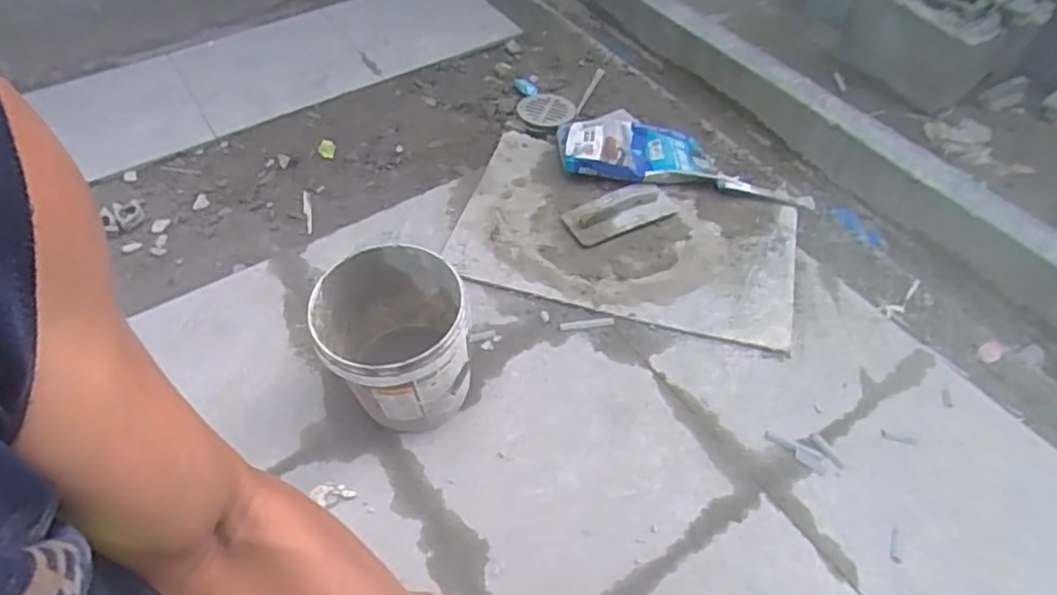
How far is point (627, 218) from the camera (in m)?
1.712
